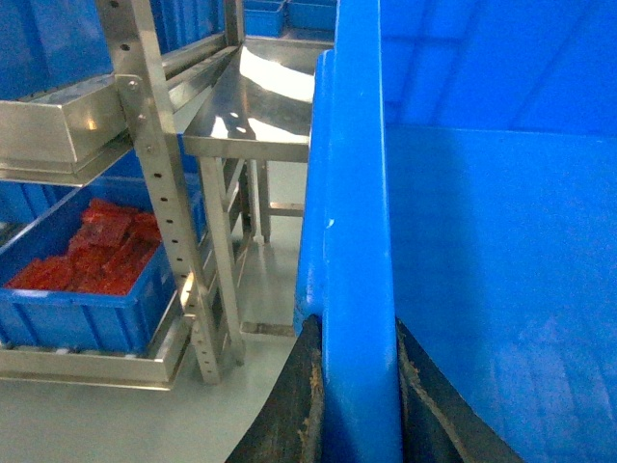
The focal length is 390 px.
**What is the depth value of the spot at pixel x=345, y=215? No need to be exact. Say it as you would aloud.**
nine centimetres

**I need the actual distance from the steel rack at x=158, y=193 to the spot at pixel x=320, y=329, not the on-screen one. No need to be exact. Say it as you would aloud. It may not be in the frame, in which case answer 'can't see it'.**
sixty-seven centimetres

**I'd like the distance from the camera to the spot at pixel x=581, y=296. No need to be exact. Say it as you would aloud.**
twenty-six centimetres

